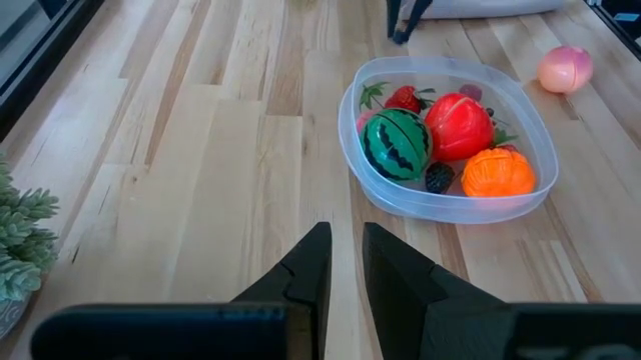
1. How far off is the orange toy fruit at column 498, row 172 from whoever took this picture? (in centimetres) Roughly is fine. Digits only.
24
2. Measure the width of the striped green toy watermelon at column 397, row 143 from the image. (in centimetres) Roughly is fine. Digits only.
5
3. How far into the scene is the striped green toy watermelon at column 397, row 143, counting from the camera? (in centimetres) Roughly is fine. Digits only.
23
4. Tell me how far into the scene the round red toy tomato at column 460, row 126 sits, measured from the camera. (in centimetres) Roughly is fine. Digits only.
25
